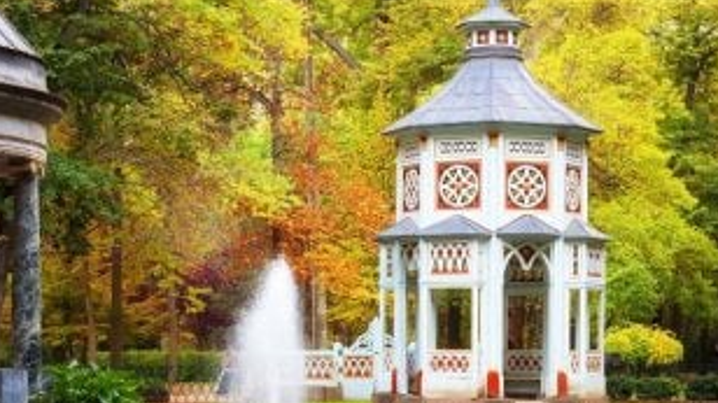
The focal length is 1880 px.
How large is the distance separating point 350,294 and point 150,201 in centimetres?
1427

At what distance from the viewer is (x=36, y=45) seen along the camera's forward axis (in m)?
32.6

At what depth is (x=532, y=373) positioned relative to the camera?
45.0m

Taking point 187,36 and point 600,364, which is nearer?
point 187,36

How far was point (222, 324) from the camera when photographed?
6388 centimetres

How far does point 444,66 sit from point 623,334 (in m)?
8.81

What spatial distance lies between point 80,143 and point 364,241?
659 inches

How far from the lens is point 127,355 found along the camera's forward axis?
60.3m

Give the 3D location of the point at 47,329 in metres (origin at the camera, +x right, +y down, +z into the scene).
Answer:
(-9.91, 4.08, 59.49)

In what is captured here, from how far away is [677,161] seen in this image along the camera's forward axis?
53.3m

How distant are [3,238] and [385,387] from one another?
11.7 metres

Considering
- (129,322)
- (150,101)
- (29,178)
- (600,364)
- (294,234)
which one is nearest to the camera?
(29,178)

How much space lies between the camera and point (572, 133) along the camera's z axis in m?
42.5

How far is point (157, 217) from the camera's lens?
127 ft

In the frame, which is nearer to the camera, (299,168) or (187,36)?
(187,36)

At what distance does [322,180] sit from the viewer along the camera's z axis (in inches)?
2063

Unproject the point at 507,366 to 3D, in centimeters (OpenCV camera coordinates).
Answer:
(356, 399, 4559)

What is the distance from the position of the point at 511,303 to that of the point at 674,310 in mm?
8069

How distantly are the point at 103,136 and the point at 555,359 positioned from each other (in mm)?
12130

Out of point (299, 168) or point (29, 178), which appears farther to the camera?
point (299, 168)

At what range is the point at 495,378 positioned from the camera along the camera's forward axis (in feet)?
136

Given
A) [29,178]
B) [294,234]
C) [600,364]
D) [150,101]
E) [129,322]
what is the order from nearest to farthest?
[29,178] < [150,101] < [600,364] < [294,234] < [129,322]

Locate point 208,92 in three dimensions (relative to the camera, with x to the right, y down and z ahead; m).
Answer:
(-2.92, -2.13, 36.45)
